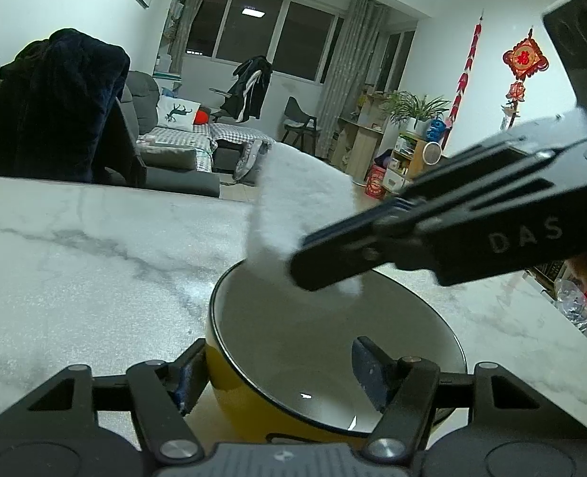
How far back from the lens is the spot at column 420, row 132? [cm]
The camera is 326.4 centimeters from the spot at column 420, row 132.

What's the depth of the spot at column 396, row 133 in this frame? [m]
Maybe 3.798 meters.

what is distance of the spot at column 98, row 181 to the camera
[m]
Its depth is about 0.953 meters.

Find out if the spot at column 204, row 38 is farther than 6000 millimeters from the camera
no

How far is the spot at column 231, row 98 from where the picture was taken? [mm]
Maybe 3497 millimeters.

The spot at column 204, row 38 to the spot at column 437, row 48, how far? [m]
Around 2.858 meters.

